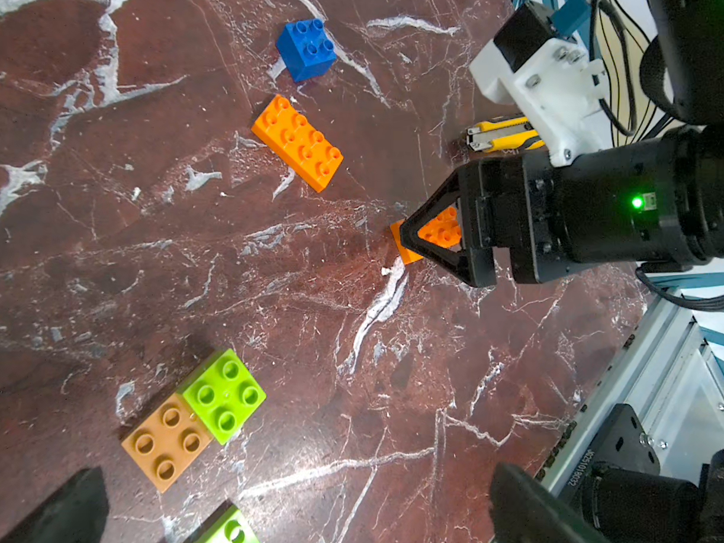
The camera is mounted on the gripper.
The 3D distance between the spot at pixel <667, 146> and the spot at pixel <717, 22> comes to 5.7 centimeters.
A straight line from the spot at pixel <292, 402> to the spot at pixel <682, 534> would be 28.9 centimeters long.
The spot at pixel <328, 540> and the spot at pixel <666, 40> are 28.1 centimeters apart.
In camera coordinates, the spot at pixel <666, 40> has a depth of 17.4 centimeters.
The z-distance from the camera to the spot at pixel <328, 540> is 24.3 centimeters.
